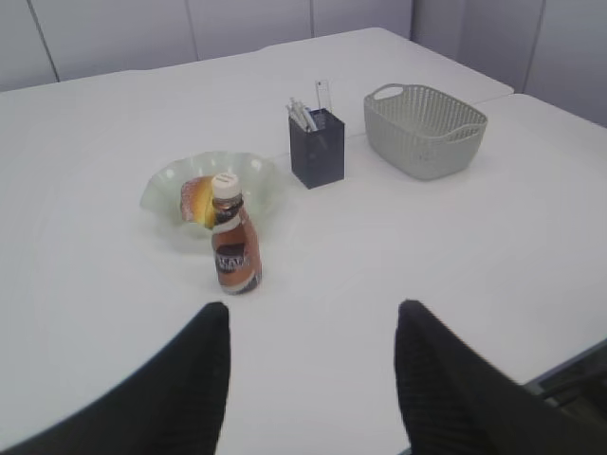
How much does the wrist need to advance for the fingertips to be even with the bottle? Reply in plain English.
0.398 m in the pointing direction.
State the lateral offset of the bottle with respect to the gripper tips. Reply in plain English.
Approximately 0.086 m to the left.
